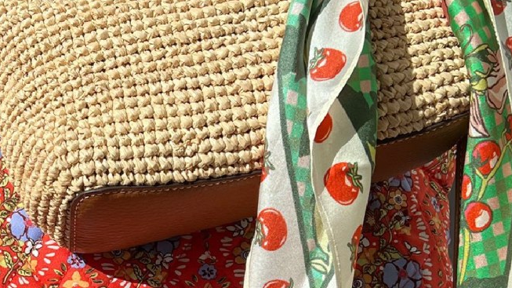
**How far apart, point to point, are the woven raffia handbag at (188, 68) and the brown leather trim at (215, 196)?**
roughly 0.063 m

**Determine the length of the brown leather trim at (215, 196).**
roughly 0.198 m

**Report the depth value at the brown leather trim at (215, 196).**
roughly 0.468 m

